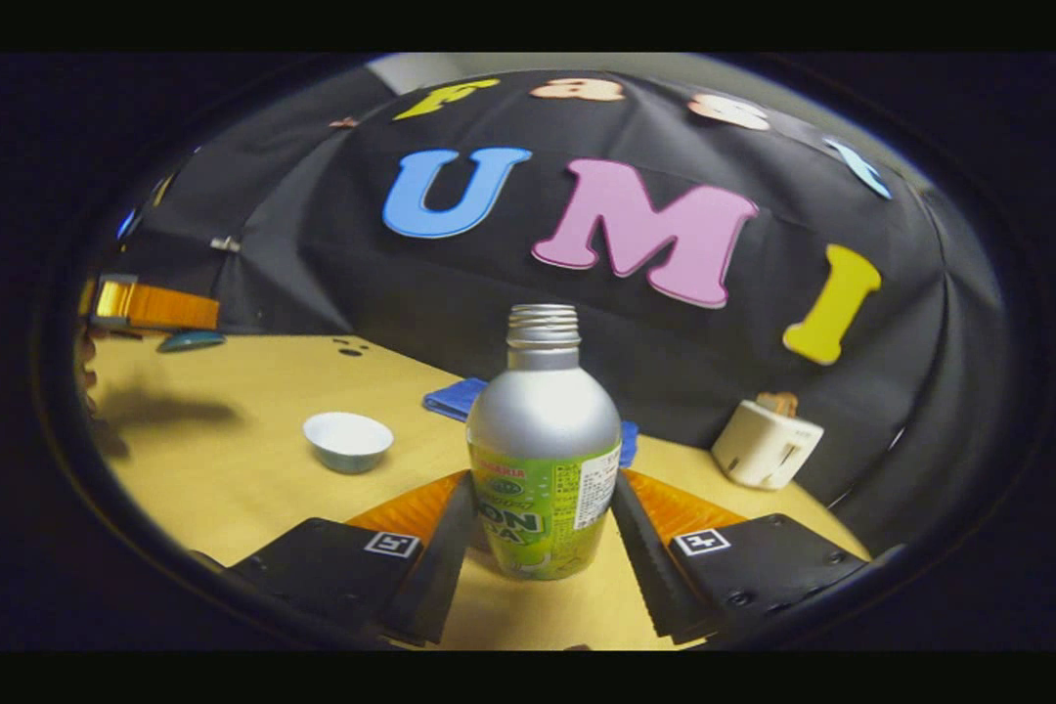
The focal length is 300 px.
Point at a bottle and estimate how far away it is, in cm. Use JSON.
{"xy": [543, 460], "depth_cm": 10.3}
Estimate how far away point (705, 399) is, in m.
0.510
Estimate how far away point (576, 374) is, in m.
0.118
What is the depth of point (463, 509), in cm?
11.3
